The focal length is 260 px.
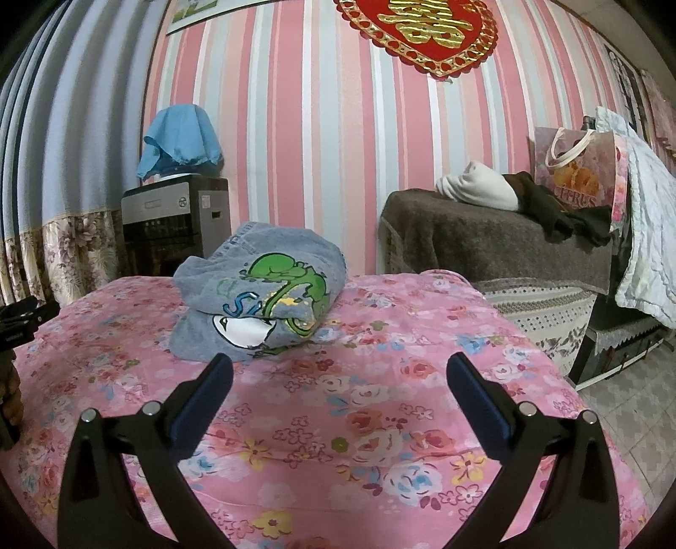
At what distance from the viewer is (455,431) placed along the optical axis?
168mm

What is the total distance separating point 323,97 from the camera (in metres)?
0.871

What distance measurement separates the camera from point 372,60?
806mm

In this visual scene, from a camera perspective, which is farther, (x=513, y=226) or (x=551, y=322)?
(x=551, y=322)

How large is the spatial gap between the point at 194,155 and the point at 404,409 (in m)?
0.940

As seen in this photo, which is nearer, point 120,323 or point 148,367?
point 148,367

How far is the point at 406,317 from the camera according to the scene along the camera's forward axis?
38.0 cm

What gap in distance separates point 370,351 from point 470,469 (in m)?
0.186

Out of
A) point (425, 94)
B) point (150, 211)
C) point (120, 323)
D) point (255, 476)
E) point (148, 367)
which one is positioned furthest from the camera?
point (425, 94)

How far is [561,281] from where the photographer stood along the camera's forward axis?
1.806 feet

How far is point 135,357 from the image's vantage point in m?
0.270

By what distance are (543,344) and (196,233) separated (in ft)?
3.935

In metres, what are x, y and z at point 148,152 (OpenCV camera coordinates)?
(-0.756, -0.499, 0.741)

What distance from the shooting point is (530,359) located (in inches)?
9.50

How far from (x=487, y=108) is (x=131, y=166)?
167.7 centimetres

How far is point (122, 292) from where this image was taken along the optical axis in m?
0.512

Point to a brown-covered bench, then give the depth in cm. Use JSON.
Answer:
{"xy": [494, 245], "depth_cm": 53.4}

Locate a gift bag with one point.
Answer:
[578,172]

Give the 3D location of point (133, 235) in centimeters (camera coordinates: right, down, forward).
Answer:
(-75.8, -15.7, 73.5)
